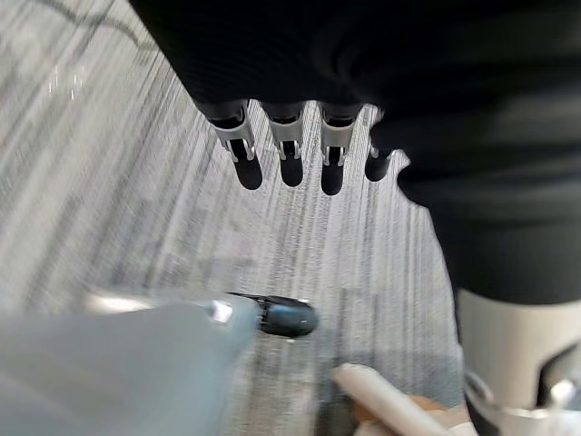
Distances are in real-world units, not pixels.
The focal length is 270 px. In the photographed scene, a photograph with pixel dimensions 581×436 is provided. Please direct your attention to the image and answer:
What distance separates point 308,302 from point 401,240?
0.26 m

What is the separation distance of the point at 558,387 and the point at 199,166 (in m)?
0.61

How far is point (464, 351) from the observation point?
93mm

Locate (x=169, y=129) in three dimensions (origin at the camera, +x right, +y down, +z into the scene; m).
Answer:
(-0.286, -0.215, 0.610)

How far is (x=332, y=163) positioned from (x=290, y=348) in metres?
0.44

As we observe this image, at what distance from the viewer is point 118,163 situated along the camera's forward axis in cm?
57.3

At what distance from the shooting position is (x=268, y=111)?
0.446ft

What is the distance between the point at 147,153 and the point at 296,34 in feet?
2.04

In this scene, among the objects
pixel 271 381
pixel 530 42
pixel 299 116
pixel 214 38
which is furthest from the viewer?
pixel 271 381

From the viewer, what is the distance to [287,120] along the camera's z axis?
0.14 m

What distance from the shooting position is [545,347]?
8.1cm

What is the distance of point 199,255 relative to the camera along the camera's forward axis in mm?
535

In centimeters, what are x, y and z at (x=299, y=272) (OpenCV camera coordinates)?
(0.2, 9.5, 56.2)

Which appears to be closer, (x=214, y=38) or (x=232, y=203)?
(x=214, y=38)

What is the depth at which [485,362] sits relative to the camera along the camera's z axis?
0.287ft

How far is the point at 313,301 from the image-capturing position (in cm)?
55.3

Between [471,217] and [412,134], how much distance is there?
0.079 feet

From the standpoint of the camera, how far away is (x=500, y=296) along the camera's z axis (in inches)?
2.91

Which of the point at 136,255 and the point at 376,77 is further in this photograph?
the point at 136,255

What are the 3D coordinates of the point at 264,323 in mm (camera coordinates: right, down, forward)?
(-62, 181, 511)

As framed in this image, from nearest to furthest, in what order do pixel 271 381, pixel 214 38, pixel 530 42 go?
pixel 530 42 → pixel 214 38 → pixel 271 381

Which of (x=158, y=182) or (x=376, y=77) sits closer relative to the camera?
(x=376, y=77)

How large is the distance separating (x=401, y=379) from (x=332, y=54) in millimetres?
617
